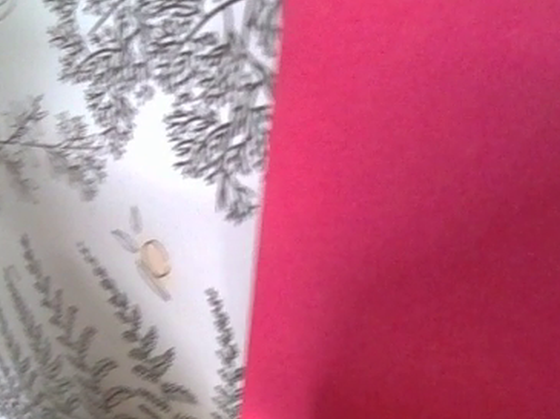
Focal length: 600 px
proximity winner pixel x=359, y=86 vs pixel x=171, y=166 ... pixel x=359, y=86
estimated depth of pixel x=89, y=355 ... 14.5 centimetres
pixel x=40, y=379/pixel x=482, y=158 farther from lens ... pixel x=40, y=379
dist pixel x=352, y=172 to pixel x=359, y=86 ... 1.1 centimetres
pixel x=352, y=172 camera range ... 7.7 centimetres
line length pixel x=171, y=166 to pixel x=376, y=46 ... 4.7 centimetres
pixel x=376, y=46 depth from viewpoint ... 7.2 centimetres
distance between pixel x=482, y=158 and pixel x=40, y=379 ... 15.1 centimetres
